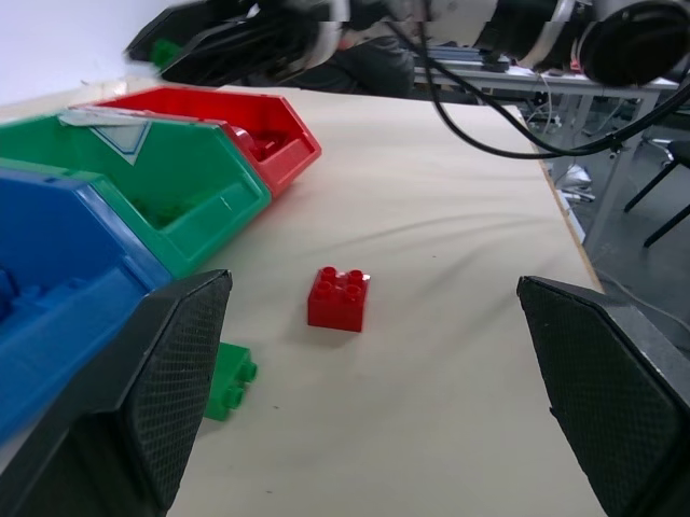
Let me know the depth of pixel (654, 361).
1. 3.0 centimeters 2. 13.0 centimeters 3. 6.2 centimeters
-> 3
Let me know the depth of pixel (416, 397).
1. 19.4 centimeters 2. 12.4 centimeters
-> 1
Let me know the depth of pixel (585, 469).
1. 12.1 centimeters 2. 33.2 centimeters 3. 20.1 centimeters 4. 7.3 centimeters
-> 4
Let me know the depth of pixel (606, 303).
1. 3.5 centimeters 2. 1.7 centimeters 3. 7.4 centimeters 4. 15.5 centimeters
-> 3
Let me know the depth of pixel (164, 120).
1. 30.5 centimeters 2. 64.8 centimeters 3. 137.8 centimeters
-> 1
